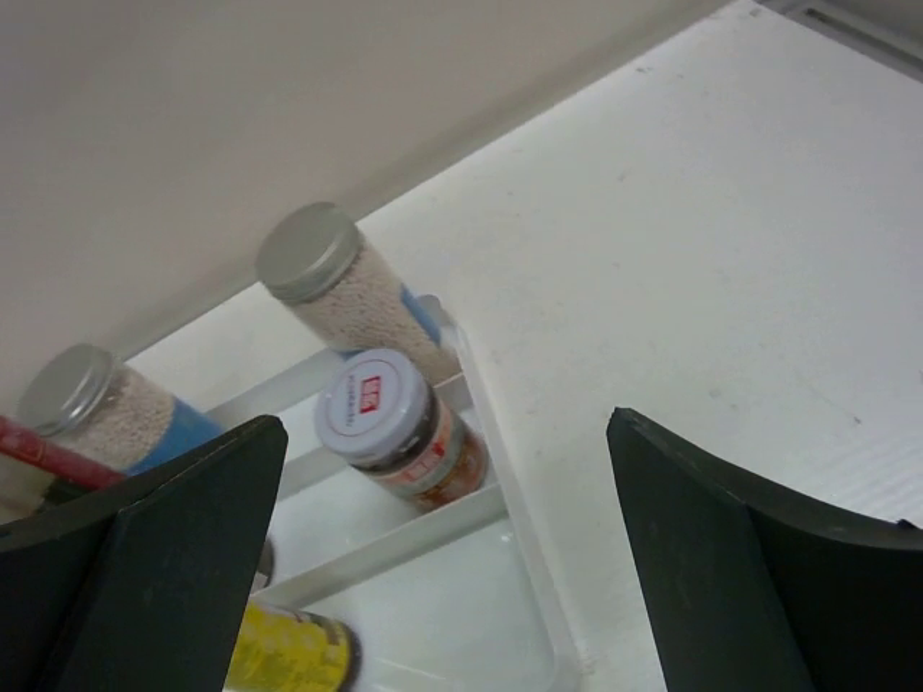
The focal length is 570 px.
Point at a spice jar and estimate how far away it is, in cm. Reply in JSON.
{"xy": [382, 418], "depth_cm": 27.6}
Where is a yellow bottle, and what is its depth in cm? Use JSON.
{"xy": [286, 652], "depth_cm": 26.5}
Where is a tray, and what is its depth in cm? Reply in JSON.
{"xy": [447, 594], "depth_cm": 31.4}
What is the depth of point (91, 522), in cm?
7.7
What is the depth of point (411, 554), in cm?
33.3
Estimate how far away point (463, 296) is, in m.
0.444
